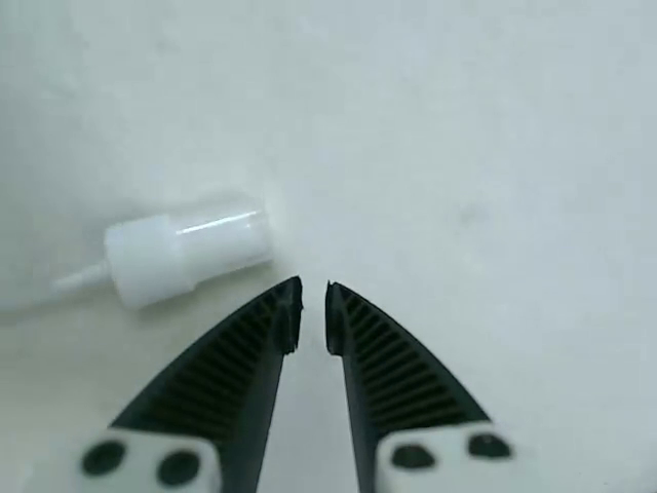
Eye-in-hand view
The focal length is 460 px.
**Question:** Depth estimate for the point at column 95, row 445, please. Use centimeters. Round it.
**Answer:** About 8 centimeters.

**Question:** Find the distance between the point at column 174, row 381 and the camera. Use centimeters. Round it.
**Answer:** About 9 centimeters.

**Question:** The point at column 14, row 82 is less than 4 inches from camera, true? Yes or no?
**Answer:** No.

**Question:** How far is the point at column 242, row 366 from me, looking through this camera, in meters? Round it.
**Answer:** About 0.10 meters.

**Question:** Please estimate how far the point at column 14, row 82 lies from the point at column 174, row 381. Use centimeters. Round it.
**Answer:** About 12 centimeters.

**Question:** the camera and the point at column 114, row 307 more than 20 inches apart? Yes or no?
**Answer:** No.

